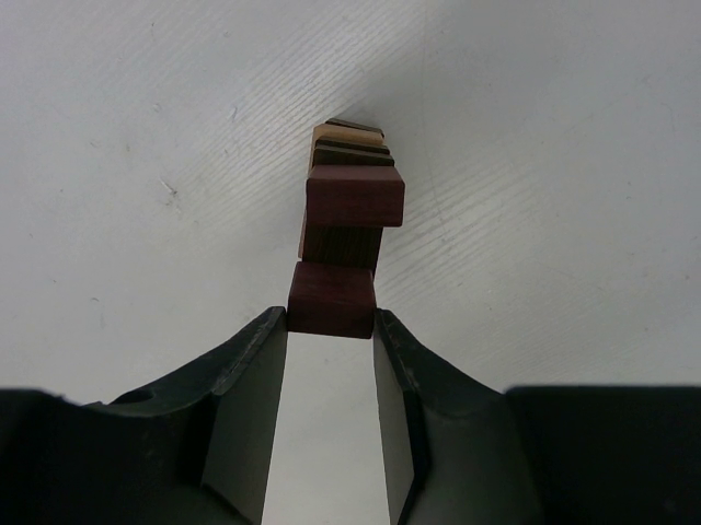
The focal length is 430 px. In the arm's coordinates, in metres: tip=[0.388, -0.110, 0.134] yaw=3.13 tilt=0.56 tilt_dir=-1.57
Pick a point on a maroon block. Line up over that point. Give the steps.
Maroon block: at (332, 298)
Where the gripper would land: (330, 317)
Offset right in the image ≈ 0.001 m
Offset up in the image ≈ 0.008 m
Image right, in the arm's axes = (cos(yaw), sin(yaw)) = (cos(3.13), sin(3.13)) = (-1.000, 0.012)
Image up, in the arm's axes = (-sin(yaw), cos(yaw)) = (-0.012, -1.000)
Move = offset right * image right + offset up * image up = 0.001 * (-1.000, 0.012) + 0.008 * (-0.012, -1.000) = (-0.001, -0.008) m
New position = tip + move = (0.388, -0.110) + (-0.001, -0.008) = (0.387, -0.118) m
Distance to move = sqrt((-0.001)^2 + (-0.008)^2) = 0.008 m
Already lined up (within 0.02 m)? 0.008 < 0.02, so yes
